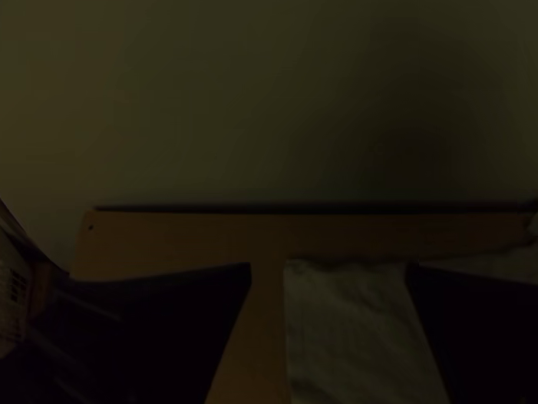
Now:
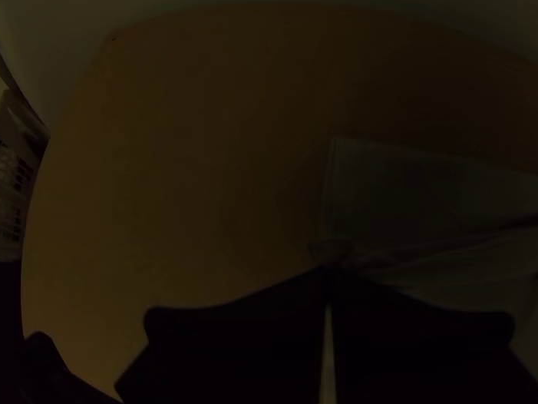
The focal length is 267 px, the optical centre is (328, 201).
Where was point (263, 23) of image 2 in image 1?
[224, 249]
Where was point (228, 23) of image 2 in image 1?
[192, 244]
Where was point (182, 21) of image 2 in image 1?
[149, 227]
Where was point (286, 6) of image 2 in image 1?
[244, 219]
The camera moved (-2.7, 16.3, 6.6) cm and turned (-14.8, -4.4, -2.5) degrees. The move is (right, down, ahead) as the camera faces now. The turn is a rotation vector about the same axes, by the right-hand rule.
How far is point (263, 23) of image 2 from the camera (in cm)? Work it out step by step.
Same point in image 1: (224, 249)
Lens distortion: too large to triangulate
Depth by eye ≈ 22.7 cm
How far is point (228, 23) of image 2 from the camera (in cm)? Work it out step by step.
Same point in image 1: (192, 244)
Lens distortion: too large to triangulate
Depth by eye ≈ 22.5 cm
